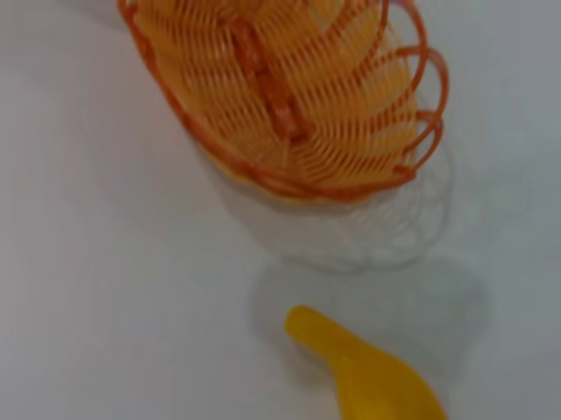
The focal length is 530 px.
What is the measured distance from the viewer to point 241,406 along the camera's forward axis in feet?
0.681

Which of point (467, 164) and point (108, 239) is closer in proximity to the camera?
point (108, 239)

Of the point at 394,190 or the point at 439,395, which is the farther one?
the point at 394,190

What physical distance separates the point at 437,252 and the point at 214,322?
109 millimetres

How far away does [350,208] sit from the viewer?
25.3 cm

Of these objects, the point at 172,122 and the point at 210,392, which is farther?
the point at 172,122

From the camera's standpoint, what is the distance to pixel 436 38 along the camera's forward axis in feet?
1.016

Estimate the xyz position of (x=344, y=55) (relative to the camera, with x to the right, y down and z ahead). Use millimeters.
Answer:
(31, -82, 280)

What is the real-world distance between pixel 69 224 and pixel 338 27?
0.168 meters

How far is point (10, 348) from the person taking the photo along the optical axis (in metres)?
0.204

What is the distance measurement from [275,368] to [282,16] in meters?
0.186

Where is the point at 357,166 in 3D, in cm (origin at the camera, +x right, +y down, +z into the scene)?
(3.4, -2.1, 25.2)

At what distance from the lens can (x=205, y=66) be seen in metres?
0.270

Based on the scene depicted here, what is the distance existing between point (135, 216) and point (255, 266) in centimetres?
5.7

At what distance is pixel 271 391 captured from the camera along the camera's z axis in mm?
212

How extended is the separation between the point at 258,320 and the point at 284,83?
124 mm

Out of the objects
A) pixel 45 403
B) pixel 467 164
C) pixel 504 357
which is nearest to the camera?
pixel 45 403

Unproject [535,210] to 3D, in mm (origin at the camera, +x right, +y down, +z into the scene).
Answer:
(126, 0, 271)

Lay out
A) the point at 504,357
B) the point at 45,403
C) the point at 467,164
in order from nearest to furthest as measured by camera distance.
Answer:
the point at 45,403 < the point at 504,357 < the point at 467,164

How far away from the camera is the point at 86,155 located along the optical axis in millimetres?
244

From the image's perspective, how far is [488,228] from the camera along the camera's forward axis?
26.1cm

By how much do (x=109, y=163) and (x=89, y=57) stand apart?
6.2 cm

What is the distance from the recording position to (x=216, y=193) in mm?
245
